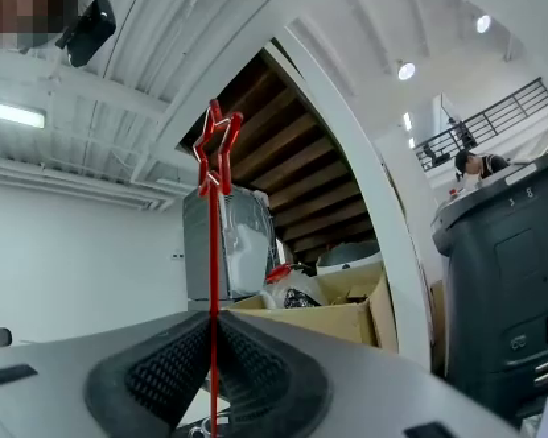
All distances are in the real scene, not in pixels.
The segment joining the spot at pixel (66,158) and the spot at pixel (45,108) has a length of 88 centimetres.
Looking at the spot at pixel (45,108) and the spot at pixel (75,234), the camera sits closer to the spot at pixel (45,108).
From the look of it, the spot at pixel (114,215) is 224 centimetres from the camera.
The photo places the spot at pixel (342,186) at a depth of 214 centimetres.
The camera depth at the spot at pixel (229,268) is 115 centimetres.
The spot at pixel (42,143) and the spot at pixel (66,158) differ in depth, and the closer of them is the spot at pixel (42,143).
